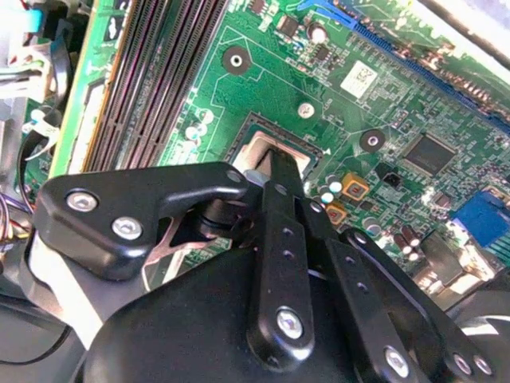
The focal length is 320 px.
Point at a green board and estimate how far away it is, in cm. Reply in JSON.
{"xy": [284, 77], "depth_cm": 14.2}
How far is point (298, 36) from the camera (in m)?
0.133
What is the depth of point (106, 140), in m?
0.155
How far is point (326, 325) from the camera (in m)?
0.075
